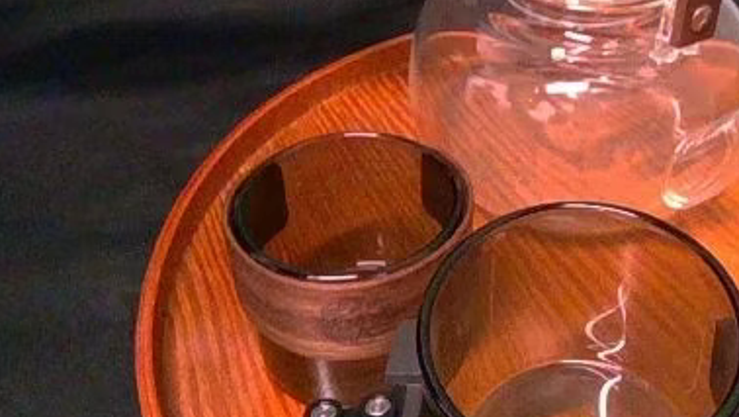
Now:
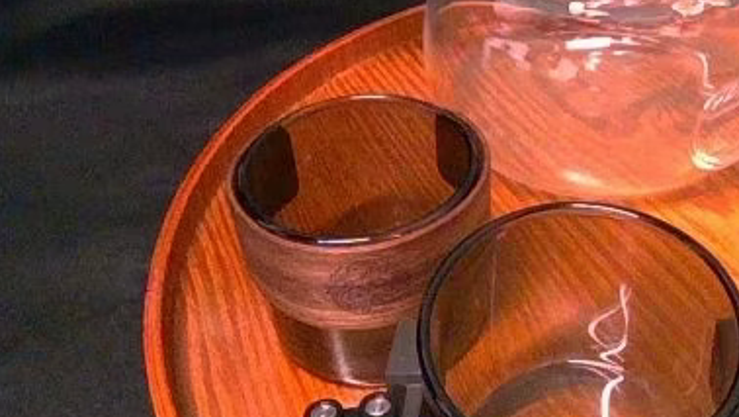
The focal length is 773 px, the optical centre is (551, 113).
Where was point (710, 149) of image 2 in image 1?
[681, 189]
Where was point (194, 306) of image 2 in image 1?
[183, 331]
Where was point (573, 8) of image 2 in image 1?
[555, 54]
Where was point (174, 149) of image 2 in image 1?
[162, 172]
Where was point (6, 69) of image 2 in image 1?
out of view
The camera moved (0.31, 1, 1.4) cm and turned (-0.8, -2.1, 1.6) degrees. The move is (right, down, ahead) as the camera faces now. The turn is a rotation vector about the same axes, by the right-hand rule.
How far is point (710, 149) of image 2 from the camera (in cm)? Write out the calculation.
Same point in image 1: (681, 189)
Lens distortion: small
Corrected for the turn = (681, 189) rotated by (0.8, 2.1, -1.6) degrees = (712, 175)
Disparity in y = 175 − 149 = 26 px
Pixels from centre = 175 − 113 = 62 px
Depth = (focal length × move down − pixels from centre × move ahead) ÷ disparity = (773 × 1 − 62 × 1.4) ÷ 26 = (773 − 86.8) ÷ 26 = 686.2 ÷ 26 = 26.4 cm
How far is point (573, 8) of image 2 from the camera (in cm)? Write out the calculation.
Same point in image 1: (555, 54)
Lens distortion: small
Corrected for the turn = (555, 54) rotated by (0.8, 2.1, -1.6) degrees = (582, 43)
Disparity in y = 43 − 8 = 35 px
Pixels from centre = 43 − 113 = -70 px
Depth = (focal length × move down − pixels from centre × move ahead) ÷ disparity = (773 × 1 − (-70) × 1.4) ÷ 35 = (773 − (-98)) ÷ 35 = 871 ÷ 35 = 24.9 cm
